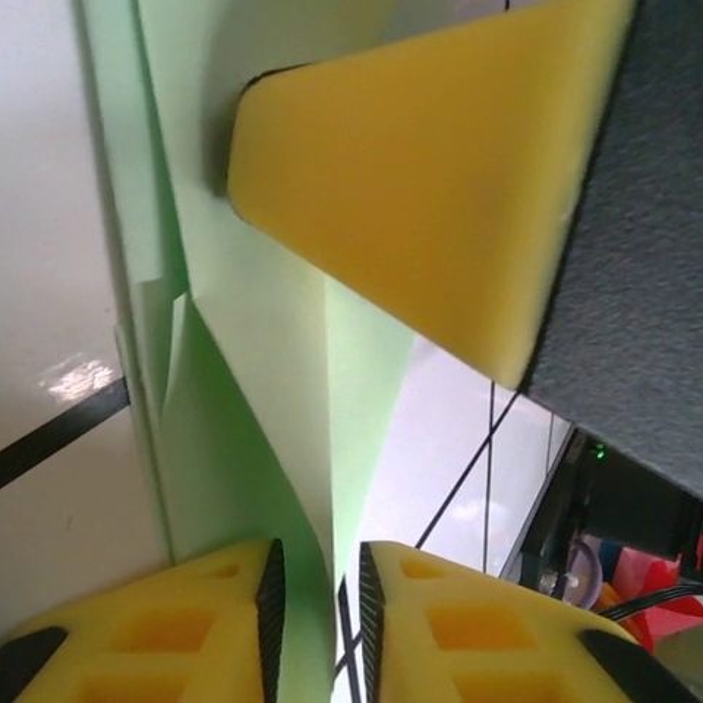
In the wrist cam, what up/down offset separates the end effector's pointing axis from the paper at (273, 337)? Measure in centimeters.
up: 3.5 cm
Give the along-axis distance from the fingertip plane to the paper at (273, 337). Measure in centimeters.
1.2 cm
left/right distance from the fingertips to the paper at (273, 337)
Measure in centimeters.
left: 0.7 cm
